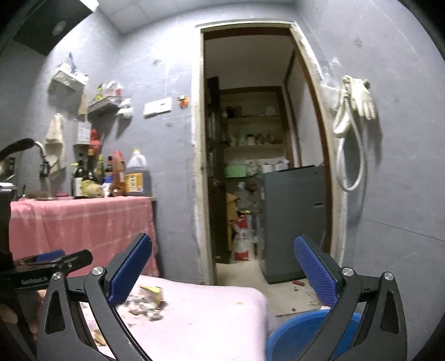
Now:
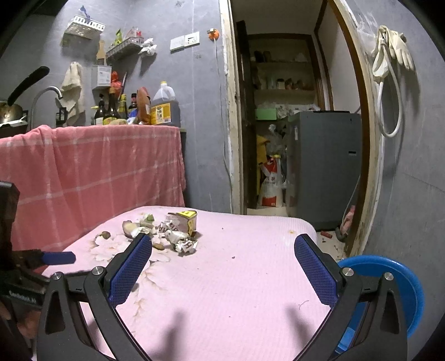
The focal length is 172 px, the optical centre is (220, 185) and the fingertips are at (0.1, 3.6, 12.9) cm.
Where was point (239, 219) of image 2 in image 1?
[198, 291]
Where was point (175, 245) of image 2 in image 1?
[146, 312]
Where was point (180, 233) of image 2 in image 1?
[150, 304]
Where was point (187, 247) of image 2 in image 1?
[155, 315]
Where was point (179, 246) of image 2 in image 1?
[150, 314]
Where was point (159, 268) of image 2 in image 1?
[135, 329]
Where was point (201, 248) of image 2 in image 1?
[167, 315]
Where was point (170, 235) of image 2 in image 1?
[142, 305]
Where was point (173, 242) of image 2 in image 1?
[145, 310]
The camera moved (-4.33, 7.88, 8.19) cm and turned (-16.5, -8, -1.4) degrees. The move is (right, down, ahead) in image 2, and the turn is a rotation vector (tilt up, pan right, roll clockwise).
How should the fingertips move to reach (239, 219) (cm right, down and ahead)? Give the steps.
Same point in image 1: (198, 291)
Lens distortion: too large to triangulate
Depth by eye ≈ 36.8 cm
Right of the camera ≈ 4.1 cm
Down from the camera ≈ 7.6 cm
Offset = (right, down, depth) − fingertips = (4.1, 7.6, 36.8) − (0.1, 3.6, 12.9) = (4.0, 4.0, 23.9) cm
Between the fingers? no
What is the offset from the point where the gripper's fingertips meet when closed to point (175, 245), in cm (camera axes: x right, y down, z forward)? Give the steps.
Same point in image 1: (146, 312)
Lens distortion: too large to triangulate
Depth by eye ≈ 26.5 cm
Right of the camera ≈ -7.5 cm
Down from the camera ≈ 10.0 cm
Offset = (right, down, depth) − fingertips = (-7.5, 10.0, 26.5) − (0.1, 3.6, 12.9) = (-7.6, 6.4, 13.6) cm
Between the fingers? no
